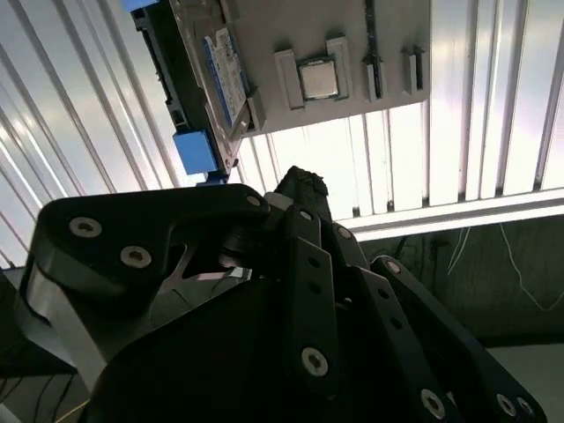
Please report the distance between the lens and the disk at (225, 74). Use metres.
The disk at (225, 74) sits about 0.251 metres away.
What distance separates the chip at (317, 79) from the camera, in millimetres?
Roughly 323 millimetres.
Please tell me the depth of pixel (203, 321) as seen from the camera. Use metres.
The depth is 0.070 metres.
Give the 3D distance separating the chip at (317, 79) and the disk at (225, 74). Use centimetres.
That's roughly 10.5 centimetres.
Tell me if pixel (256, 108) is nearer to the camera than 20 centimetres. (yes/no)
no
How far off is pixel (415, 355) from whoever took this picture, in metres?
0.075 metres, roughly.
